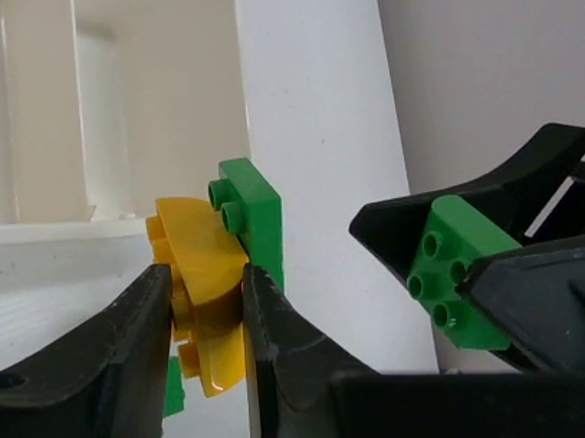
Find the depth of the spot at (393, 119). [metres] Approximately 0.669 metres
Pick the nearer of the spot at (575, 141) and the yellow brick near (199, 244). The yellow brick near (199, 244)
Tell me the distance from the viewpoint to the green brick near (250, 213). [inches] Approximately 5.9 inches
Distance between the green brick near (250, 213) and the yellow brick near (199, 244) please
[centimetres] Approximately 1.7 centimetres
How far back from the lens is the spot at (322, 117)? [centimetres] Approximately 53.9 centimetres
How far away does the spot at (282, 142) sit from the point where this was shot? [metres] Approximately 0.481 metres
